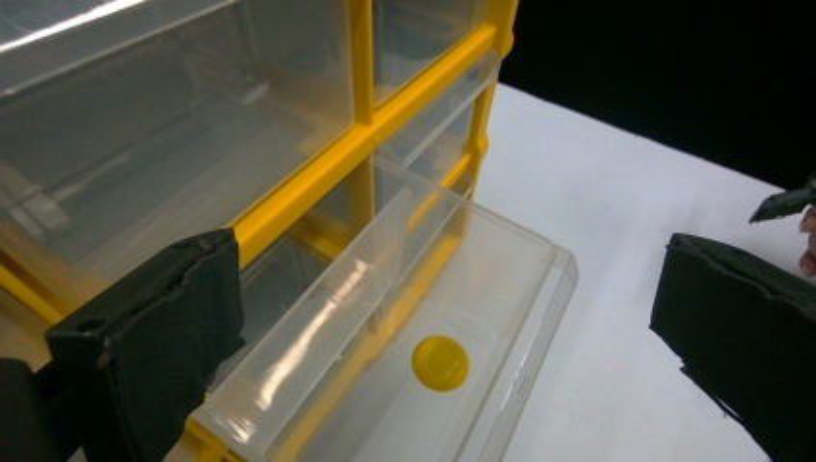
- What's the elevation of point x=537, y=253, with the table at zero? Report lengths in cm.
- 19.2 cm
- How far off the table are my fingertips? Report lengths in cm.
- 23.2 cm
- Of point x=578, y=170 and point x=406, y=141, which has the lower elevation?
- point x=578, y=170
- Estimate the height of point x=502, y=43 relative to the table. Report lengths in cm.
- 20.6 cm
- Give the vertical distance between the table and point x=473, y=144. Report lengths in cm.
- 12.9 cm
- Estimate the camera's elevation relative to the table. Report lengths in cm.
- 32.4 cm
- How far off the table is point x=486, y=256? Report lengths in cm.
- 17.6 cm
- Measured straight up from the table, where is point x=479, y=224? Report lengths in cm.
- 19.1 cm
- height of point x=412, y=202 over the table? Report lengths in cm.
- 18.7 cm
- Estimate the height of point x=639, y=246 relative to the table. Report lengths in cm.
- 0.0 cm
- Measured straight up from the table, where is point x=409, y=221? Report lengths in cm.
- 17.6 cm
